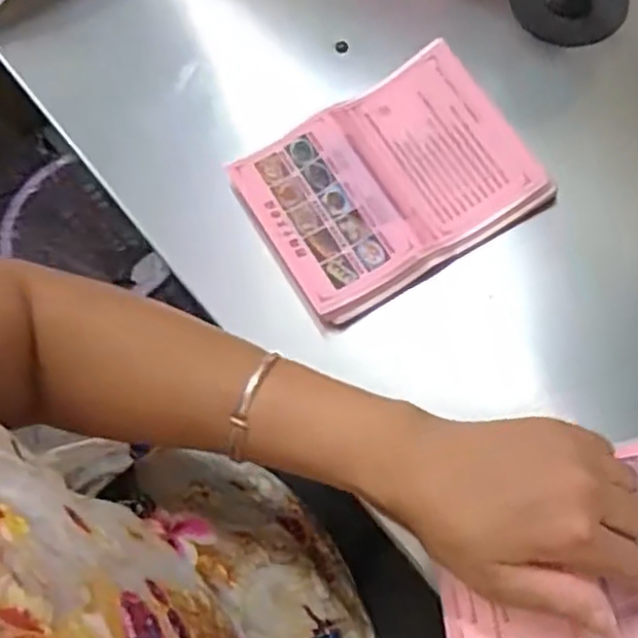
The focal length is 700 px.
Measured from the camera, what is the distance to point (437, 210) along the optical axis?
1.403 ft

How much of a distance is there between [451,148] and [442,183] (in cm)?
2.6

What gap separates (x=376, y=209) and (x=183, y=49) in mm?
237

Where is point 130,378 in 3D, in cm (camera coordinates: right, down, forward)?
(-8.5, 2.9, 34.2)

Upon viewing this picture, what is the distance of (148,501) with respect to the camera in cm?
41.1

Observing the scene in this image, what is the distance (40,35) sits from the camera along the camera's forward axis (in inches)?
22.78

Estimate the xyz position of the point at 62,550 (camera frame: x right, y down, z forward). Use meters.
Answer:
(-0.084, 0.079, 0.248)

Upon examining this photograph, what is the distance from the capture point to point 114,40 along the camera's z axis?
574 mm

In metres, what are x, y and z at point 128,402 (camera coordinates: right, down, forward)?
(-0.088, 0.041, 0.349)

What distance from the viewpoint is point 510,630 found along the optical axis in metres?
0.331

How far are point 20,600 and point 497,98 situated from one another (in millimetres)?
446

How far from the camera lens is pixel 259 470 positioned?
1.589 feet

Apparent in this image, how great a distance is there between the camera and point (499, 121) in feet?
1.424

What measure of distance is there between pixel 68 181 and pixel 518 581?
3.054ft

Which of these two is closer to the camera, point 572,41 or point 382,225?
point 382,225

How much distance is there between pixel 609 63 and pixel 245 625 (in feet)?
1.401

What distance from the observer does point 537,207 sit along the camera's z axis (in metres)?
0.425

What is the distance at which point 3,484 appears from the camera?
0.255 m
